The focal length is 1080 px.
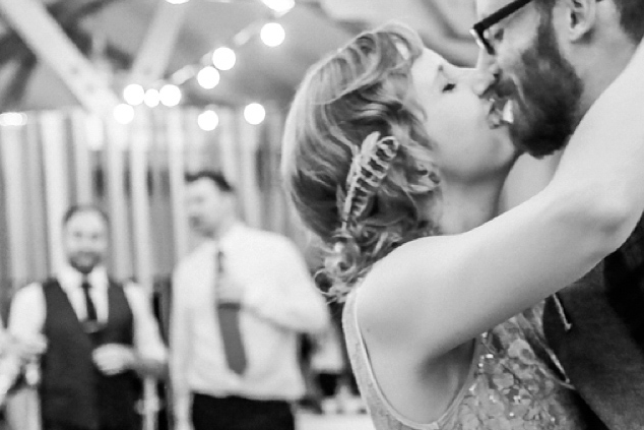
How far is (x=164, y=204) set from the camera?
6.17 metres

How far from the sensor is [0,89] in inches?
382

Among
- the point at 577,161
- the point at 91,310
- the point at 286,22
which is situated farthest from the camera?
the point at 286,22

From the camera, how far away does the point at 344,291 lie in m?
1.33

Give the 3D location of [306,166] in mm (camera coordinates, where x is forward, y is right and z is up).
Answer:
(1301, -18, 58)

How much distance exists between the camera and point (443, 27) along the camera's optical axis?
5.28 m

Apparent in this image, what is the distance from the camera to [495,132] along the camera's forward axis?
1.22m

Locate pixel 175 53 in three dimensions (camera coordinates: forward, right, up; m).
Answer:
(8.91, -1.17, 1.29)

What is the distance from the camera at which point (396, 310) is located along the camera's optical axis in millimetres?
1059

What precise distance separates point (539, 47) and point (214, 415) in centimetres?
279

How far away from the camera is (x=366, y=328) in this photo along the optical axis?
3.66ft

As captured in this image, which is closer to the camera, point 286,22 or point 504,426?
point 504,426

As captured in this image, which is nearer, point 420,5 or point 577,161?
point 577,161

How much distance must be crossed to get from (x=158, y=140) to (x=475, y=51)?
1.81 meters

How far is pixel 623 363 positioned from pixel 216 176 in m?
2.95

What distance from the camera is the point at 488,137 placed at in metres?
1.23

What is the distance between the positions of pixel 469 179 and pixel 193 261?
2.77 meters

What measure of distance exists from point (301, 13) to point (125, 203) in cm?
225

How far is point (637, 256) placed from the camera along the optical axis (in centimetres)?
89

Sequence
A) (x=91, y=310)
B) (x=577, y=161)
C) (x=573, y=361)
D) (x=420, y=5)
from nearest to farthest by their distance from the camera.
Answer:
(x=577, y=161), (x=573, y=361), (x=91, y=310), (x=420, y=5)

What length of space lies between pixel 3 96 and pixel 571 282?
9.11m

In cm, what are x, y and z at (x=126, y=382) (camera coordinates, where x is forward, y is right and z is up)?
(376, -67, -58)

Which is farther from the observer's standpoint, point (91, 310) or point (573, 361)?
point (91, 310)
